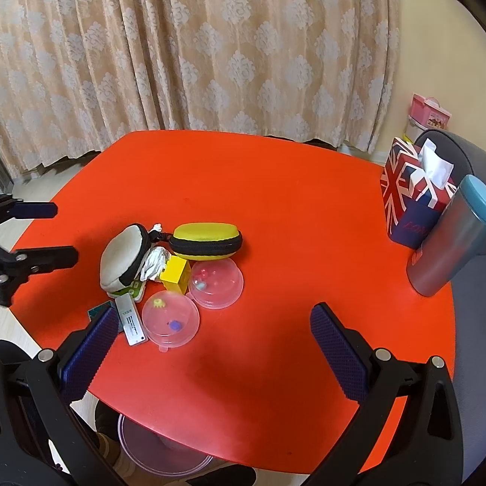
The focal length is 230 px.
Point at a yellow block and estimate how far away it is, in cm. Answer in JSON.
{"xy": [174, 277], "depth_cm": 22.9}
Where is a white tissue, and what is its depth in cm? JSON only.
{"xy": [156, 260], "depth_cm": 24.2}
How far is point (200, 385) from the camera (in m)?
0.186
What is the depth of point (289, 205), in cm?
32.2
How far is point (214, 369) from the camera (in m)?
0.195
